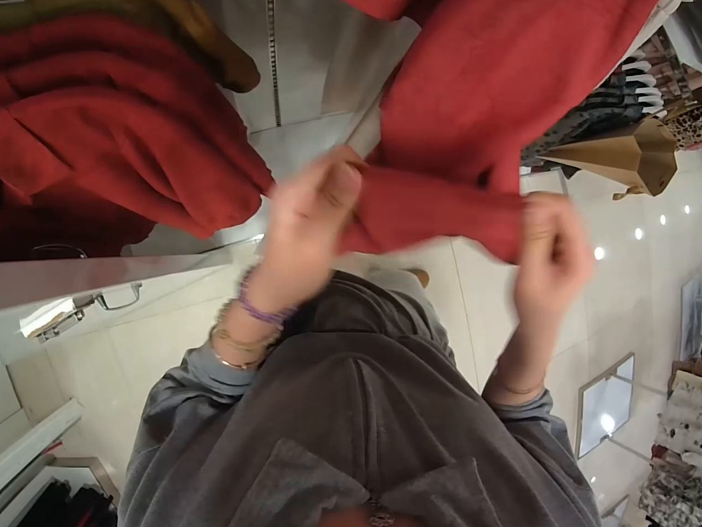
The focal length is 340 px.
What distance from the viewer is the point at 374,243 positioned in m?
0.200

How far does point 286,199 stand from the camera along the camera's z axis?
0.186m

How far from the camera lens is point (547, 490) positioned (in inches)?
7.04

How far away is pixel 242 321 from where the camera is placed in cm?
25.6

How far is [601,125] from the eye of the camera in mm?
648

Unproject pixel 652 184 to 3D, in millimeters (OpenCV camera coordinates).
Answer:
(810, -216, 619)

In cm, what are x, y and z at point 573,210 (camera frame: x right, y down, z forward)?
(13.5, -3.2, 17.2)

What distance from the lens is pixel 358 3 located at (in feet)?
0.432

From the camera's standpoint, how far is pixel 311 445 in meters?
0.199

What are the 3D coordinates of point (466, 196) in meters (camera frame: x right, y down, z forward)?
(0.066, -0.038, 0.183)

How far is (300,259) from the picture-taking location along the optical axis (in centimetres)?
19.3

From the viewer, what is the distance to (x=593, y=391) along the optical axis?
1.975 meters
